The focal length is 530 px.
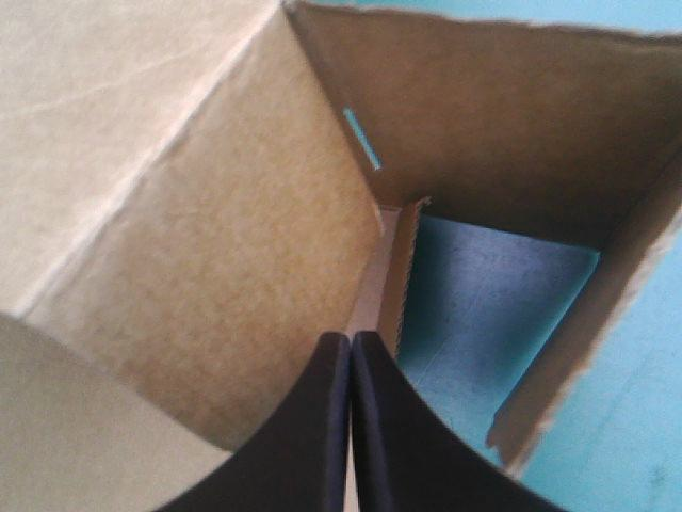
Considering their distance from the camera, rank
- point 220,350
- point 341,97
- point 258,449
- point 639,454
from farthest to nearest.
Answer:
point 639,454 > point 341,97 > point 220,350 > point 258,449

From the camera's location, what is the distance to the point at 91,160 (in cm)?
10.9

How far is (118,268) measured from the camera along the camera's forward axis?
9.9 cm

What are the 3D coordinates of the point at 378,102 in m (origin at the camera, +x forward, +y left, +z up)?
(0.186, -0.014, 0.045)

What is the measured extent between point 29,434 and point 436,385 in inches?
10.57

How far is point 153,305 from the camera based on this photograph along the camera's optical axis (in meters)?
0.106

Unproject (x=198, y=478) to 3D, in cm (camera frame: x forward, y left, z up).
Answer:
(31.7, 8.4, -14.8)

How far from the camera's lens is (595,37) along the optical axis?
0.128 meters

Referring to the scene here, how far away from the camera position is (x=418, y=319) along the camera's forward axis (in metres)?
0.293

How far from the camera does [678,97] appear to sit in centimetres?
13.7

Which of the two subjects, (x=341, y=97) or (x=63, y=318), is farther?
(x=341, y=97)

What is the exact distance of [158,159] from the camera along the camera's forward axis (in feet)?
0.353

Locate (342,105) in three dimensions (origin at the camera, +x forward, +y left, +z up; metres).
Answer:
(0.184, -0.001, 0.044)

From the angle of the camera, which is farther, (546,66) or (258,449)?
(546,66)

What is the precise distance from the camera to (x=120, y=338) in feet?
0.325

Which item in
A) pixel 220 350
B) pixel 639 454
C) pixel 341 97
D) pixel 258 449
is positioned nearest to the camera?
pixel 258 449

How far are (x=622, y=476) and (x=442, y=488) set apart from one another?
24.6cm

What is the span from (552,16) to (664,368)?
19.3cm

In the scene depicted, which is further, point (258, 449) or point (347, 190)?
point (347, 190)

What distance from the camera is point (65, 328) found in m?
0.089

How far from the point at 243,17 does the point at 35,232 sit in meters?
0.078

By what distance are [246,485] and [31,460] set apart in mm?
360

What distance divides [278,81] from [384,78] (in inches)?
1.63
